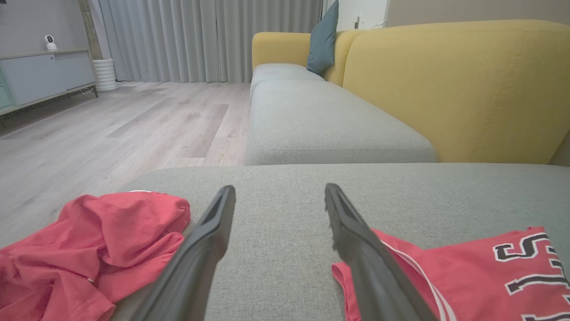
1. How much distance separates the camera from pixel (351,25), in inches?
About 88.5 inches
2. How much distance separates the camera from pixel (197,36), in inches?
About 129.2 inches
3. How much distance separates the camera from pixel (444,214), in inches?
About 12.4 inches
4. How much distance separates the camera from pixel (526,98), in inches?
About 21.8 inches
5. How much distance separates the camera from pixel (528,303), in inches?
About 6.5 inches
